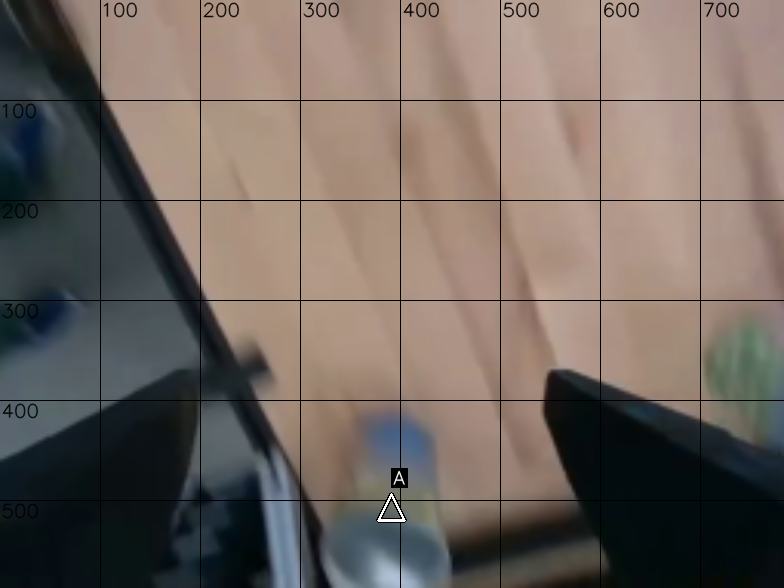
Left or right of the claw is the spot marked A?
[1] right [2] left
1
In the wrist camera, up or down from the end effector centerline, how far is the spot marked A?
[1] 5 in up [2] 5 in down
2
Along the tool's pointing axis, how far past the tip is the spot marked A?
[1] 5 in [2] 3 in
1
